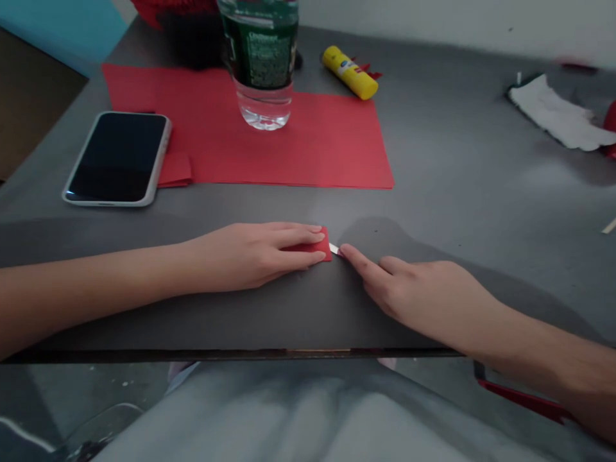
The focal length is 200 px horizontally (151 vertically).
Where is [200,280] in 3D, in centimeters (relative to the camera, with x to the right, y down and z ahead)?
(-7.8, 4.8, 14.4)

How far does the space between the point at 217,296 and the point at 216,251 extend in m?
0.070

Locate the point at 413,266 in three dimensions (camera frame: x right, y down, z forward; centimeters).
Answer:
(8.3, 3.7, 15.9)

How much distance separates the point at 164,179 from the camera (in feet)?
0.699

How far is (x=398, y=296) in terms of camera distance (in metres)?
0.148

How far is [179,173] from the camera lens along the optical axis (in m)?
0.218

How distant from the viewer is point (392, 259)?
0.609 feet

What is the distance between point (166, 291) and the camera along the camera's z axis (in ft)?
0.464

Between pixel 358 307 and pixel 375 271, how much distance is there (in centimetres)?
5.5

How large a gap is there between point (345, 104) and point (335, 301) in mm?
364

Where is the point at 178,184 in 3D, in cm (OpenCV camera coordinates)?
(-14.1, -6.7, 21.6)

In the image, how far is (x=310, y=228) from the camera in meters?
0.208

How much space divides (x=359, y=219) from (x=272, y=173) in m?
0.124

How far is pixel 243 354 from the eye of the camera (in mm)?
176

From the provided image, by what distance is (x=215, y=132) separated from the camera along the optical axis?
248mm

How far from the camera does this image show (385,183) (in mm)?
259
